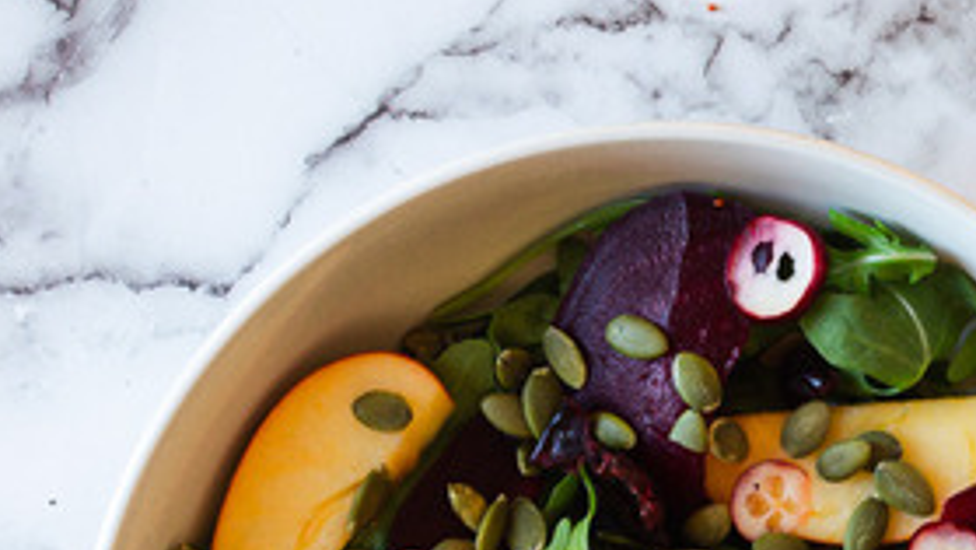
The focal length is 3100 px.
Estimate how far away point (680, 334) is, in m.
0.582
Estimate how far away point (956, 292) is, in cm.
58.9
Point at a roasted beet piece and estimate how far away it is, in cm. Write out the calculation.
Pixel: (669, 299)
Opposite edges: (662, 520), (666, 197)
Span in pixels = √((666 - 662)² + (520 - 197)²) = 323 px
Real span ≈ 6.1 cm
Depth = focal length · real span / span in pixels = 3100 · 6.1 / 323 = 58.5 cm
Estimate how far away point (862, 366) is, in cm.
58.5
